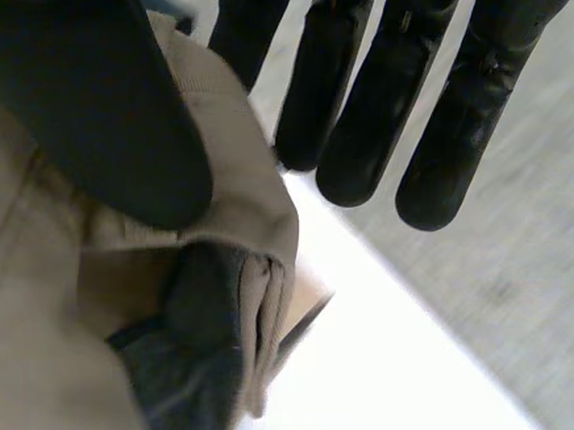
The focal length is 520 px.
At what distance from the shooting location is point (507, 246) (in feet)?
1.821

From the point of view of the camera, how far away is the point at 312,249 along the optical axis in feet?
1.603

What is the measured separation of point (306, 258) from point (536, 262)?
0.836 ft

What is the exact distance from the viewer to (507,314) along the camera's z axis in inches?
21.68

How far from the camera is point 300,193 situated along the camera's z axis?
612 millimetres

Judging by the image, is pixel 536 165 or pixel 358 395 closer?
pixel 358 395

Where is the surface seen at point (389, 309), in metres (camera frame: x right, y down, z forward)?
(0.098, 0.091, 0.503)

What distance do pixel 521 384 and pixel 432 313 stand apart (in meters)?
0.113

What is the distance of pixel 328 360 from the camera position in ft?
1.132

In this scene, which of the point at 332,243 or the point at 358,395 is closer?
the point at 358,395

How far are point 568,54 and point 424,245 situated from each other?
0.245 meters

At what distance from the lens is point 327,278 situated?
0.454m

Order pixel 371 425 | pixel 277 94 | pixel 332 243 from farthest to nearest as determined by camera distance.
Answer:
pixel 277 94, pixel 332 243, pixel 371 425

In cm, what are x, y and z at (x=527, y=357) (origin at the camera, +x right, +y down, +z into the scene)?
(24.6, 14.6, 53.8)

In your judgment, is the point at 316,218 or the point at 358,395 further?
the point at 316,218

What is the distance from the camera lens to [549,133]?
0.541 meters

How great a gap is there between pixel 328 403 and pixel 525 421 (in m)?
0.316

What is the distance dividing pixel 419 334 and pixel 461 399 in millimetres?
73

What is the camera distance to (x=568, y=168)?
0.530 meters

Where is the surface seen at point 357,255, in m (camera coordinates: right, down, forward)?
(0.077, 0.045, 0.574)

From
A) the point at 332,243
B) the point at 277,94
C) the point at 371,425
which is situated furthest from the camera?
the point at 277,94

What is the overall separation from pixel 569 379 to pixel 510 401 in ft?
0.198

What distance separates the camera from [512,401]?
1.767 ft
